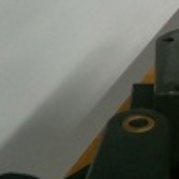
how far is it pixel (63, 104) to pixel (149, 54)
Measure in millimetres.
38 mm.
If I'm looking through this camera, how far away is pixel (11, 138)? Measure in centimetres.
13 cm.
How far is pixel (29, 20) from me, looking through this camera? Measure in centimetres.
15 cm.
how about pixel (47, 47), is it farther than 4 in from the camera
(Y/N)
Y.
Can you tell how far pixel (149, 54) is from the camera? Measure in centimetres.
15 cm.
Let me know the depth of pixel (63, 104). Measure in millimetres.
134 mm.
